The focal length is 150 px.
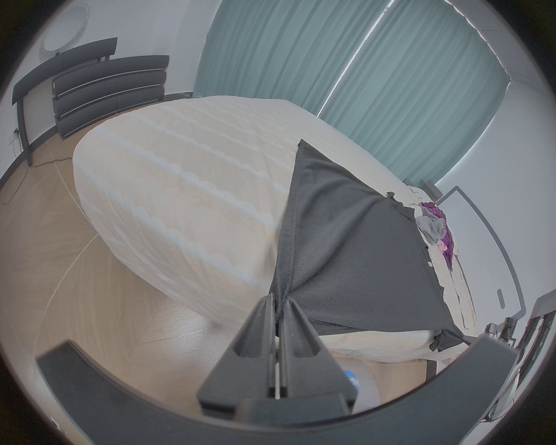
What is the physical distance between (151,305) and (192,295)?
331 mm

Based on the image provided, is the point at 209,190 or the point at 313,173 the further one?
the point at 313,173

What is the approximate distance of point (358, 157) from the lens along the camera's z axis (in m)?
0.72

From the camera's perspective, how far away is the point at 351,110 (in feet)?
3.94

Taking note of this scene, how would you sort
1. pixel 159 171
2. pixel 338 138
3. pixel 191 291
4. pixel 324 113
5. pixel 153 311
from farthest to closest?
pixel 324 113 > pixel 338 138 > pixel 153 311 > pixel 191 291 > pixel 159 171

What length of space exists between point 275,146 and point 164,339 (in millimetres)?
644

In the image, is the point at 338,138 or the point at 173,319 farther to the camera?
the point at 338,138

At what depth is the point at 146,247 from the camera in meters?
0.17

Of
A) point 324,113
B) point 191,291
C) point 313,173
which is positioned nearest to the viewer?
point 191,291

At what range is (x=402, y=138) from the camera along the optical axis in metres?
1.19

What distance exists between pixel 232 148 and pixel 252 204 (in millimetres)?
140

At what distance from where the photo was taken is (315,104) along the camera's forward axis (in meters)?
1.29

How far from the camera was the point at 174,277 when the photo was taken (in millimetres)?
195

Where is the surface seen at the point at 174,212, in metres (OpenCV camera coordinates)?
(-0.120, -0.012, 0.154)

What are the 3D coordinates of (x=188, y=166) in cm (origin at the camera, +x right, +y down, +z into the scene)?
(-12.8, -8.1, 19.0)

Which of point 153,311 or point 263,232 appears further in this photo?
point 153,311

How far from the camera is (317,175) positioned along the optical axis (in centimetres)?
30.3

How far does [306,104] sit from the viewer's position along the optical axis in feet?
4.31

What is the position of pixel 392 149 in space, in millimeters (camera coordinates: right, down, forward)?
(1278, -812, 1316)

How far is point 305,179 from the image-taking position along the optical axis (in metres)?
0.27

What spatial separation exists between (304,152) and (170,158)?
295 mm

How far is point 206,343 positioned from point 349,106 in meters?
2.00

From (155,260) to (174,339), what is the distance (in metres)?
0.37
